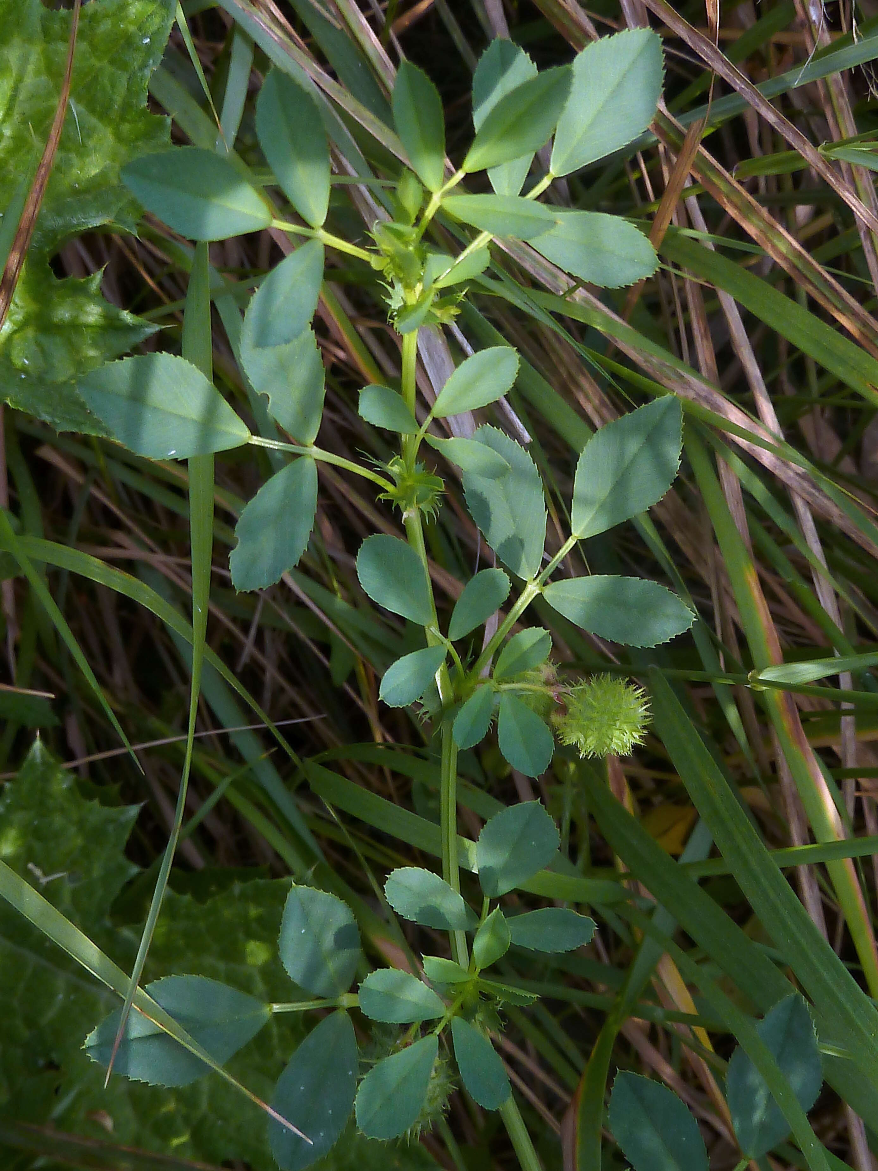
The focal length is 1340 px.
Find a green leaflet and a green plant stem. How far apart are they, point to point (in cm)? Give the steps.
Green leaflet: pixel (196, 1015), depth ~ 13.0 cm
Green plant stem: pixel (451, 831), depth ~ 13.6 cm
Gap across the image ~ 3.0 cm
Depth gap = 13.6 - 13.0 = 0.6 cm
Distance = sqrt(gap across the image**2 + depth gap**2) = sqrt(3.0**2 + 0.6**2) = 3.1 cm
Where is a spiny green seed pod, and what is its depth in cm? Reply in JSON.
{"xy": [603, 717], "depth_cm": 13.9}
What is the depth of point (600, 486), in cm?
13.6
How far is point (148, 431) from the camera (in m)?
0.123
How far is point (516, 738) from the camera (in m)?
0.133
